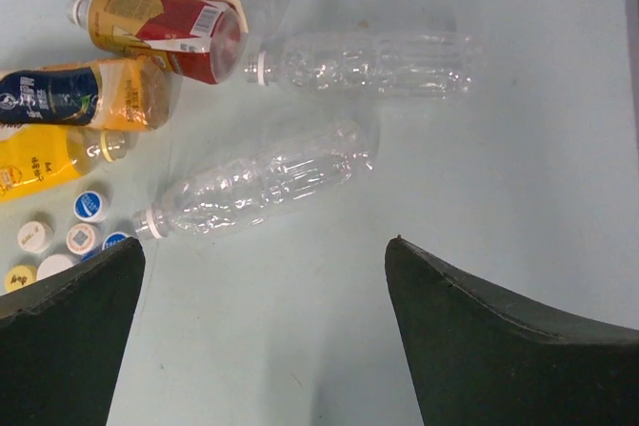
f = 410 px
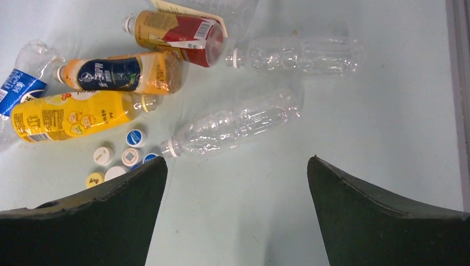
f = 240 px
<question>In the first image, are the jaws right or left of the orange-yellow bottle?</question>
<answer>right</answer>
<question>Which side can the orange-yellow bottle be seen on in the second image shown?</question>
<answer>left</answer>
